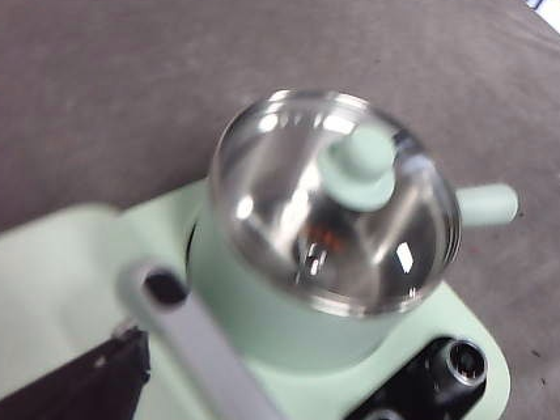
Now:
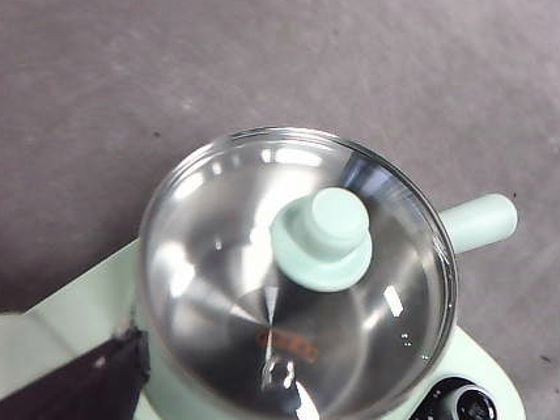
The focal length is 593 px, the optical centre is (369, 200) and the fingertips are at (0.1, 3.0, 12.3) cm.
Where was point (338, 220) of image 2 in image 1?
[373, 151]
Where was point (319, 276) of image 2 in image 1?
[350, 195]
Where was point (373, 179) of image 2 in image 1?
[400, 145]
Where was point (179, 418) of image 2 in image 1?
[222, 303]
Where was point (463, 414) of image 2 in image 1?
[456, 360]
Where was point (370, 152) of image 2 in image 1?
[401, 124]
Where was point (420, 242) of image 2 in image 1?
[432, 200]
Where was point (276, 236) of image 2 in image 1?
[320, 164]
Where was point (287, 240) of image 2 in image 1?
[328, 166]
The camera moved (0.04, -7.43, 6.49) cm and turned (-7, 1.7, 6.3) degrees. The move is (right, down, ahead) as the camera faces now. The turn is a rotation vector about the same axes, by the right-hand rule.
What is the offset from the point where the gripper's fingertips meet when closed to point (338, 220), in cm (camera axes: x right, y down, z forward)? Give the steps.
In image 1: (373, 151)
Lens distortion: small
Corrected for the turn = (373, 151) rotated by (7, -1.7, -6.3) degrees = (346, 78)
Shift in y = 78 - 220 = -142 px
Pixels from centre = 78 - 200 = -122 px
Depth = (focal length · move down - pixels from centre · move ahead) / shift = (593 · (-7.43) - (-122) · 6.49) / (-142) = (-4405.99 - (-791.78)) / (-142) = -3614.21 / (-142) = 25.5 cm
Right of the camera = (x - centre x) · depth / focal length = (338 - 369) · 25.5 / 593 = -1.3 cm
Down from the camera = (y - centre y) · depth / focal length = (220 - 200) · 25.5 / 593 = 0.9 cm
From the fingertips = (right, down, depth) - fingertips = (-1.3, 0.9, 25.5) - (0.1, 3.0, 12.3) = (-1.4, -2.1, 13.2) cm
Between the fingers? no
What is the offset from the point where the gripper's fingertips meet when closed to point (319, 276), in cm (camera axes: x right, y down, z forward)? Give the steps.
In image 1: (350, 195)
Lens distortion: small
Corrected for the turn = (350, 195) rotated by (7, -1.7, -6.3) degrees = (328, 125)
Shift in y = 125 - 276 = -151 px
Pixels from centre = 125 - 200 = -75 px
Depth = (focal length · move down - pixels from centre · move ahead) / shift = (593 · (-7.43) - (-75) · 6.49) / (-151) = (-4405.99 - (-486.75)) / (-151) = -3919.24 / (-151) = 26.0 cm
Right of the camera = (x - centre x) · depth / focal length = (319 - 369) · 26.0 / 593 = -2.2 cm
Down from the camera = (y - centre y) · depth / focal length = (276 - 200) · 26.0 / 593 = 3.3 cm
From the fingertips = (right, down, depth) - fingertips = (-2.2, 3.3, 26.0) - (0.1, 3.0, 12.3) = (-2.3, 0.3, 13.7) cm
Between the fingers? no
